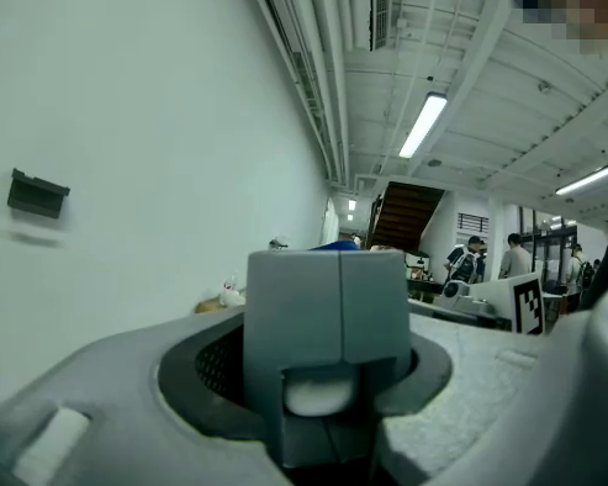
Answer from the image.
What's the camera depth reading for pixel 387,189, in feet? No need to be exact. Number only.
11

Give the 3D distance separating pixel 305,69 and pixel 405,237. [feet] No need to be exact. Number only.
13

Are the camera and pixel 368,109 separated by more than 10 feet?
no

Who's closer to the camera, pixel 405,237 or pixel 305,69?
pixel 305,69

Is it more than 9.7 feet from the camera to pixel 345,142?
no

